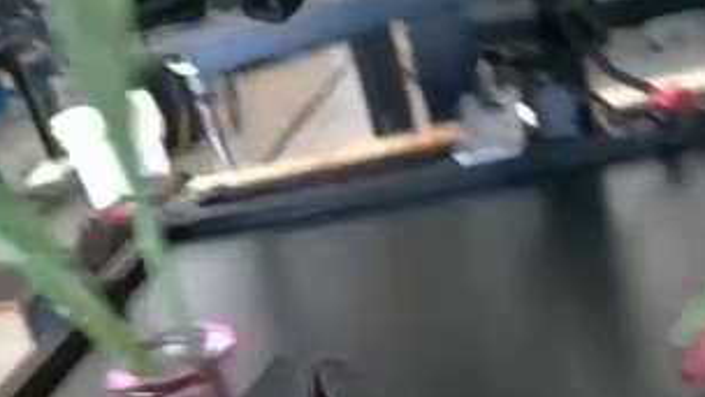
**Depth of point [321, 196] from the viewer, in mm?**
~672 millimetres.

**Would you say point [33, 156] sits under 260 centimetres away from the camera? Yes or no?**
No.

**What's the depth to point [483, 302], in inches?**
~18.2 inches.

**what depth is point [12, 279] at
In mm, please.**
~3131 millimetres.

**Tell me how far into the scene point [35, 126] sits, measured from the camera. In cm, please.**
~445.2 centimetres.

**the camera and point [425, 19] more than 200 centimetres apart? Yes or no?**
No.

